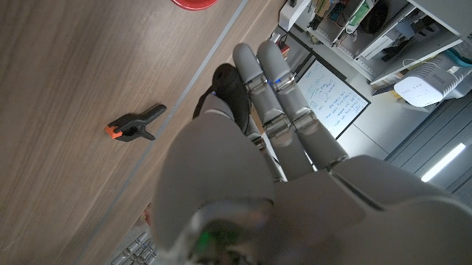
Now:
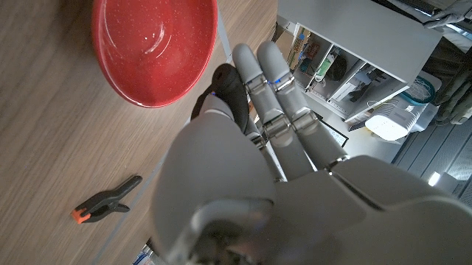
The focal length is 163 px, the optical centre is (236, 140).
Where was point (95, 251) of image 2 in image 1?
[126, 174]
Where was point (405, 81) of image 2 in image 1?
[458, 33]
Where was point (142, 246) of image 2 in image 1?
hidden
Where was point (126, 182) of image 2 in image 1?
[152, 109]
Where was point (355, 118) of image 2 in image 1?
[383, 81]
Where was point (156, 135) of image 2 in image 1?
[180, 61]
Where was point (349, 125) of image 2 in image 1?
[374, 89]
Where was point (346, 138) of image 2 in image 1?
[368, 102]
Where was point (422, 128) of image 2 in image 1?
[461, 94]
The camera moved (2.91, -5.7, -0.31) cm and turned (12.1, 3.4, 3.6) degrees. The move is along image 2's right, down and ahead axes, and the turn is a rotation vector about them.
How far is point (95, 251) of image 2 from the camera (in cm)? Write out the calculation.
Same point in image 1: (126, 174)
Lens distortion: small, but non-square pixels can throw off triangulation
Estimated depth ≈ 40.4 cm
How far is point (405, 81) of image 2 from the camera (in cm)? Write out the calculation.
Same point in image 1: (458, 33)
Lens distortion: small, but non-square pixels can throw off triangulation
Estimated depth ≈ 124.2 cm
